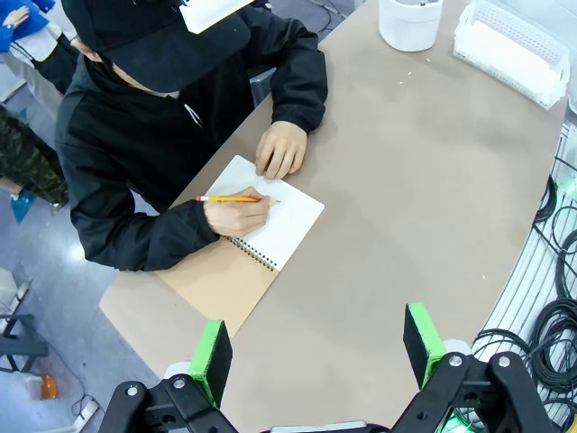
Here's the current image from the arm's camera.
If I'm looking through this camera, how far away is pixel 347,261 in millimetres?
536 mm.
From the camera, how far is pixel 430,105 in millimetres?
598 mm.
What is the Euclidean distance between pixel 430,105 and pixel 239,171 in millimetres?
412 mm.
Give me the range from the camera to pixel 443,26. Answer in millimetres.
663 mm.
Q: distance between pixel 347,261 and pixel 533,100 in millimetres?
581 mm.
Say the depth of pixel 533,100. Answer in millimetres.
563 mm.
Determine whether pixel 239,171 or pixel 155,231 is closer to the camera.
Pixel 155,231.
